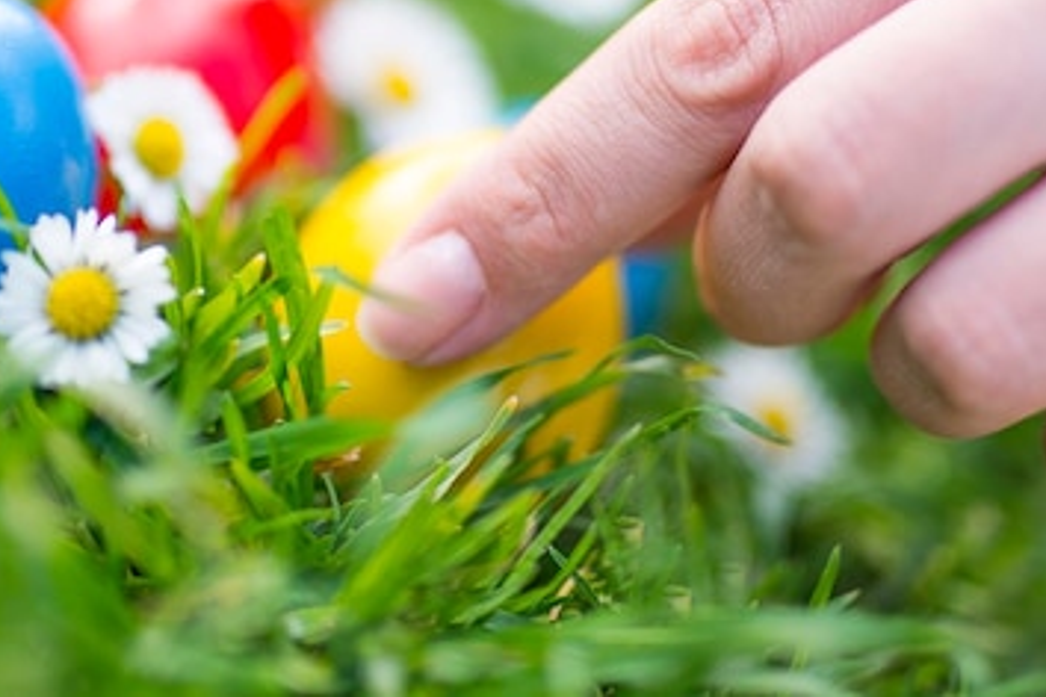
Input: How far does the camera sit from the yellow easter egg at (415, 388)? Reply in plain English.
Output: The yellow easter egg at (415, 388) lies at roughly 299 mm from the camera.
Input: Tell me the distance from the viewpoint to the surface at (491, 181). Reply in plain English.
Output: From the viewpoint of this photo, the surface at (491, 181) is 290 mm away.
Input: Quick check: how far is the yellow easter egg at (415, 388) from the surface at (955, 385)? Reply in plain English.
Output: The real-world distance between the yellow easter egg at (415, 388) and the surface at (955, 385) is approximately 62 mm.
Input: Looking at this photo, what's the depth of the surface at (456, 279)? Reply in plain English.
Output: The z-distance from the camera to the surface at (456, 279) is 290 mm.
Input: Checking: how far is the surface at (491, 181) from the surface at (1029, 341)? Reply in plain English.
Output: Between the surface at (491, 181) and the surface at (1029, 341), the distance is 60 mm.
